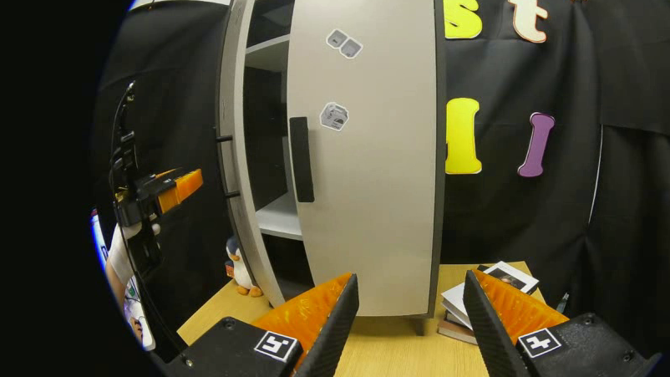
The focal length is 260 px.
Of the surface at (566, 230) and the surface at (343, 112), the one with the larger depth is the surface at (566, 230).
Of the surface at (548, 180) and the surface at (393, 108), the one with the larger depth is the surface at (548, 180).
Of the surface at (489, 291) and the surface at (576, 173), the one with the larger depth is the surface at (576, 173).
